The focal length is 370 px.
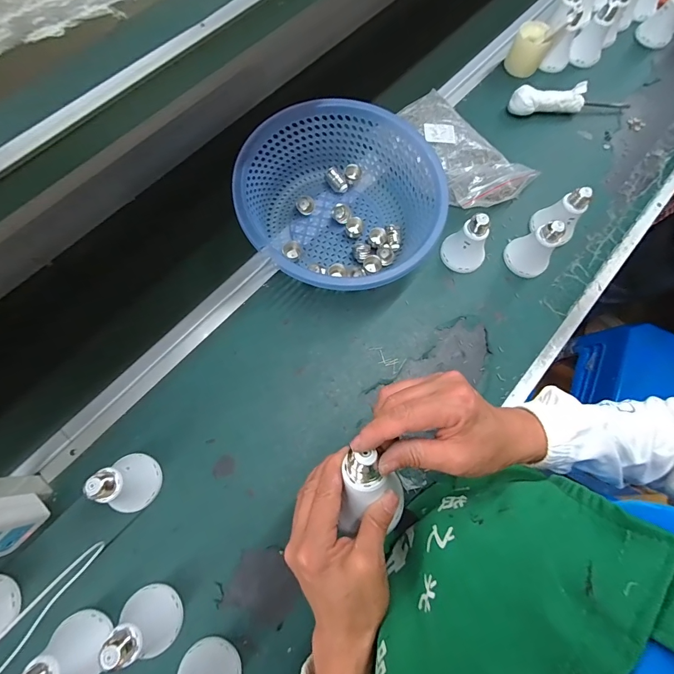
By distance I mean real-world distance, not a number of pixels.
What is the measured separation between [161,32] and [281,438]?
30.86 inches

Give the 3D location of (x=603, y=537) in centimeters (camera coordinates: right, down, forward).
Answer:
(12.9, 9.7, 18.2)

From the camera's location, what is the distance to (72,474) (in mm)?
462

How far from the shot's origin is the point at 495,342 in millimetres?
531

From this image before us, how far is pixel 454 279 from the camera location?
21.96 inches

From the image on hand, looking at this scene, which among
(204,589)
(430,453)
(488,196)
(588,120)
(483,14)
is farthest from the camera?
(483,14)

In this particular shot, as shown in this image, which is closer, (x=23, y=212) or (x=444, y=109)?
(x=23, y=212)

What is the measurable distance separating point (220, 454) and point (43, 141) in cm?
65.4

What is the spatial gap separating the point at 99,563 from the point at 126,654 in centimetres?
12.1

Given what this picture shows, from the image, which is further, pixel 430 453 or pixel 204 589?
pixel 204 589

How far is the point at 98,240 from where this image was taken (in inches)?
26.72

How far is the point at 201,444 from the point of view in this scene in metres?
0.48

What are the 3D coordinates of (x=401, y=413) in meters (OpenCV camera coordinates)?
(0.042, 0.050, 0.246)

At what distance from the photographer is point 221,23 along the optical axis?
0.75 metres

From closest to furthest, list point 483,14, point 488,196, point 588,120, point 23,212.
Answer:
point 23,212
point 488,196
point 588,120
point 483,14

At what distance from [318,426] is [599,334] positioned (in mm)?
782

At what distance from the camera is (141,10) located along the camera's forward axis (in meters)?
0.66

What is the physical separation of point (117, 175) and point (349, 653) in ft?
2.09

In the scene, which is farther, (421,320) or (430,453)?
(421,320)

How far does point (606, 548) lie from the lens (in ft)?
0.58

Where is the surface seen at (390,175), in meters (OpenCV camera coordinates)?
(0.084, -0.251, 0.576)

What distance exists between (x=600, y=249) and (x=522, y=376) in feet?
0.85

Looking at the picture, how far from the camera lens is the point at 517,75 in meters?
0.70
